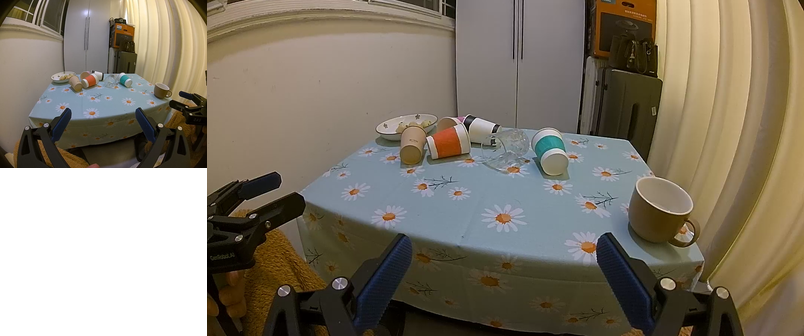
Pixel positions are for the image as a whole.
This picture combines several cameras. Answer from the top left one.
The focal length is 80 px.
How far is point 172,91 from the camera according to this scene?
749 millimetres

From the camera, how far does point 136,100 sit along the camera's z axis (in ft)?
1.257

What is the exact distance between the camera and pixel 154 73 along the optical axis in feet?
3.441

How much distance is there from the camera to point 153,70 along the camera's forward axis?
1.090 m

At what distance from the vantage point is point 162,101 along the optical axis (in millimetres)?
375

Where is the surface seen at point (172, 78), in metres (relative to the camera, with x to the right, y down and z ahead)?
(0.821, -0.105, 0.703)

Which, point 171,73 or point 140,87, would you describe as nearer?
point 140,87

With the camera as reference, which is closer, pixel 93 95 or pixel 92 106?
pixel 92 106

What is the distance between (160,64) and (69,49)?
174.7cm

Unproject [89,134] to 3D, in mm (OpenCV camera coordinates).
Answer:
(-67, 219, 310)

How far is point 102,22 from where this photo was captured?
137.4 cm

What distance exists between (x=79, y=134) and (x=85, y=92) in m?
0.232

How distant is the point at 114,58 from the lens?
1.551m

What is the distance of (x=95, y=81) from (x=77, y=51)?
1.412m

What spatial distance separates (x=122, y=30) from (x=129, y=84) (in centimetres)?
136.9

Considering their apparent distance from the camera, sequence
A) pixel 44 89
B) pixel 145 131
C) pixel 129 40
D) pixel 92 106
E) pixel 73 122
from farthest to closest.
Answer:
pixel 129 40
pixel 44 89
pixel 92 106
pixel 73 122
pixel 145 131

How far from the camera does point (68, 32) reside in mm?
1316
